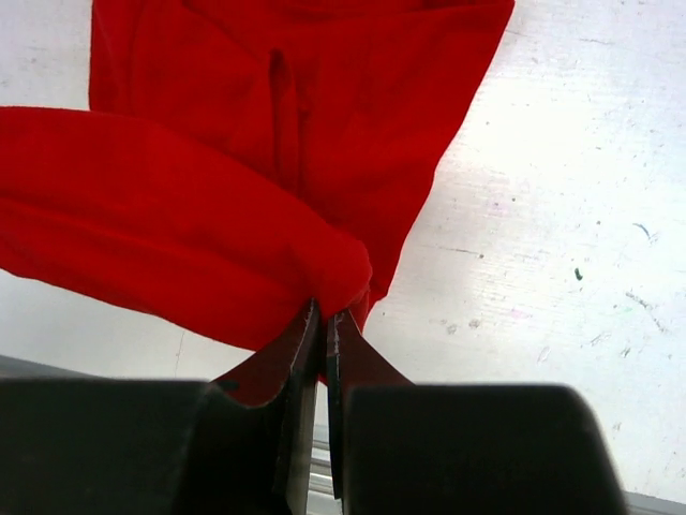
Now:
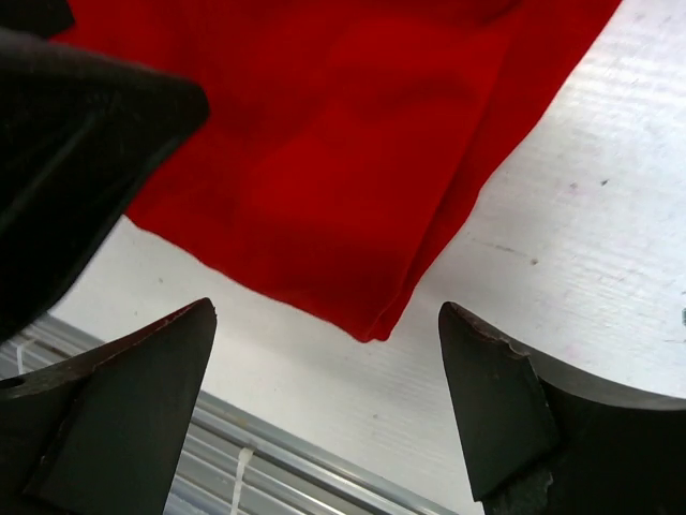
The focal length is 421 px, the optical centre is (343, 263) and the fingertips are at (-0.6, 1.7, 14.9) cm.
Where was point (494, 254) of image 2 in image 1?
[456, 255]
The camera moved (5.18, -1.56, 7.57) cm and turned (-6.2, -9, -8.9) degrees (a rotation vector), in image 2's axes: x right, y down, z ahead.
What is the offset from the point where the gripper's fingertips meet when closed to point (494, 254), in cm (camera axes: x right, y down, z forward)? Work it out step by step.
Match in image 1: (456, 255)
Lens distortion: small
Corrected for the turn = (456, 255) rotated by (6.2, 9, 8.9) degrees = (535, 232)
Shift in x = 535 - 494 = 41 px
Pixels from centre = 535 - 343 = 192 px
Depth = (focal length * move right - pixels from centre * move ahead) / shift = (421 * 5.18 - 192 * 7.57) / 41 = (2180.78 - 1453.44) / 41 = 727.34 / 41 = 17.7 cm
Right of the camera = (x - centre x) * depth / focal length = (494 - 343) * 17.7 / 421 = 6.3 cm
Down from the camera = (y - centre y) * depth / focal length = (254 - 263) * 17.7 / 421 = -0.4 cm
Offset = (right, down, depth) - fingertips = (6.3, -0.4, 17.7) - (-0.6, 1.7, 14.9) = (6.9, -2.1, 2.8) cm
Would the fingertips close on that exact spot? no
